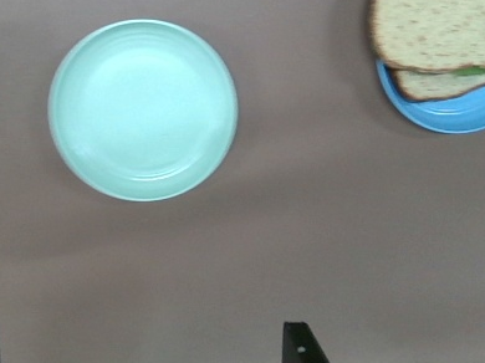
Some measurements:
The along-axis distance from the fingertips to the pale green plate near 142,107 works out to 0.380 m.
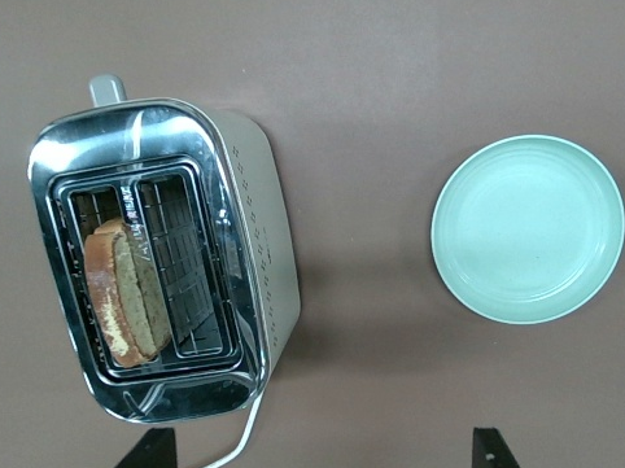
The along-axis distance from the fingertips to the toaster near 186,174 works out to 0.204 m.
